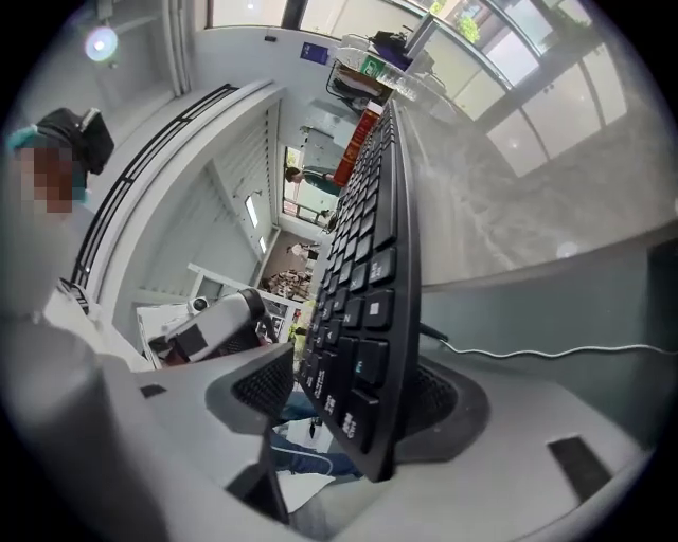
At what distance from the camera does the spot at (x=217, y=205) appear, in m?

2.47

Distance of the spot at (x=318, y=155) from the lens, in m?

2.91

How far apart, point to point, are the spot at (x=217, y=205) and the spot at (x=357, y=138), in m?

3.23

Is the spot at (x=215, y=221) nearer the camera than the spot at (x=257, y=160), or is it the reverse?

spot at (x=215, y=221)

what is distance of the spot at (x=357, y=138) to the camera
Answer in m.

0.39

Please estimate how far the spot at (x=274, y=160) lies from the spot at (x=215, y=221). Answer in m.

2.32

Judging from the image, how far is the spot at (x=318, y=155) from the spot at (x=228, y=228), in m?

2.55

